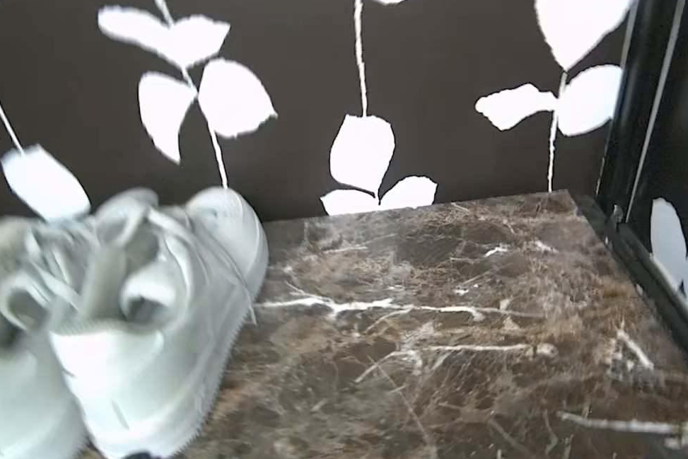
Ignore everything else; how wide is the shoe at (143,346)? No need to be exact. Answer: Best guess: 123 millimetres.
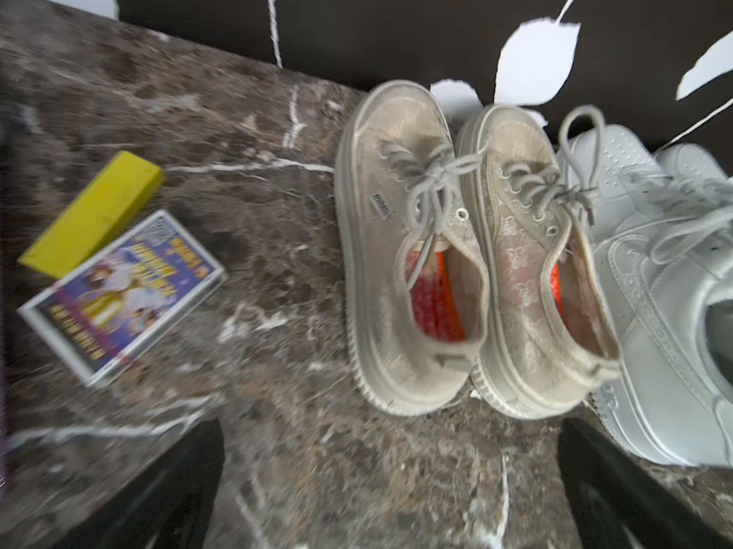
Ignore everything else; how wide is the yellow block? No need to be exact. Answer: Best guess: 35 millimetres.
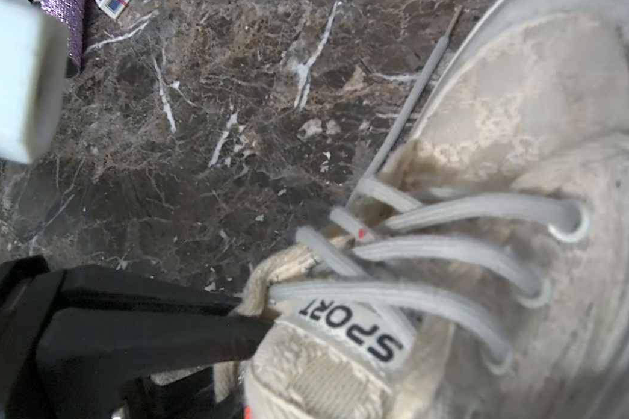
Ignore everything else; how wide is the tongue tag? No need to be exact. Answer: Best guess: 11 millimetres.
